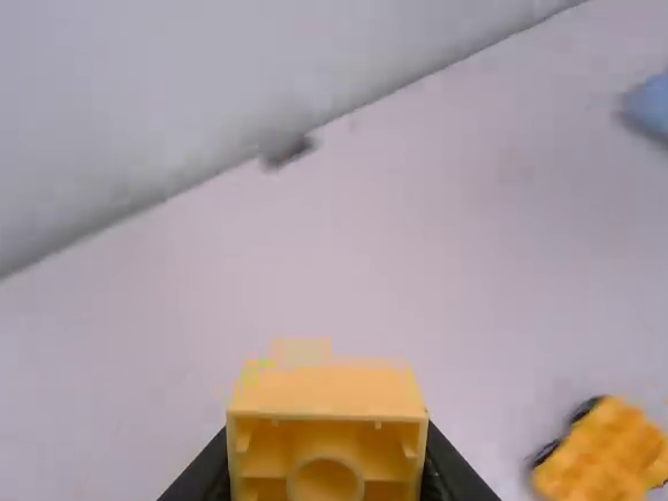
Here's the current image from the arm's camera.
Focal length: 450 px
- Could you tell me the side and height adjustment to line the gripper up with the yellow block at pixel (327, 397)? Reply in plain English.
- The lateral and vertical move bringing the gripper in line with the yellow block is 0.0 centimetres right and 2.3 centimetres up.
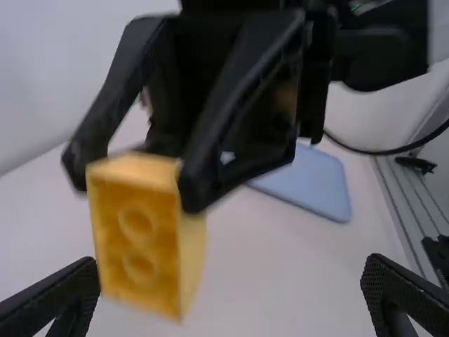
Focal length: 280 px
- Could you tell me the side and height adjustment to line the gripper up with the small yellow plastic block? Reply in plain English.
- The lateral and vertical move bringing the gripper in line with the small yellow plastic block is 2.6 centimetres left and 2.4 centimetres up.
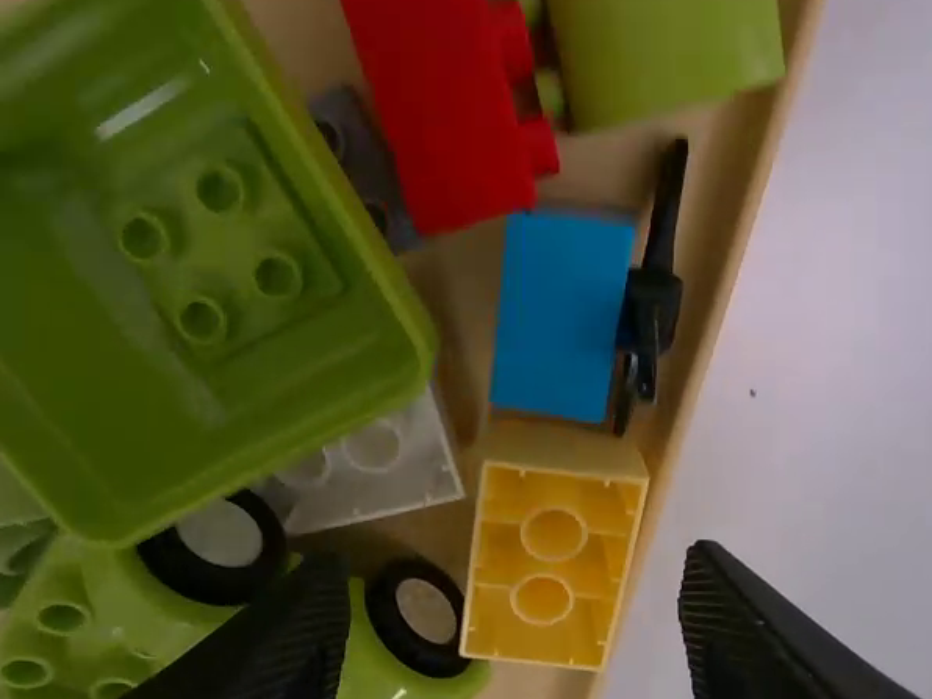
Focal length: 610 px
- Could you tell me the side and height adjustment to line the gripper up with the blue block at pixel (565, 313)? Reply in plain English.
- The lateral and vertical move bringing the gripper in line with the blue block at pixel (565, 313) is 0.8 centimetres right and 3.6 centimetres up.
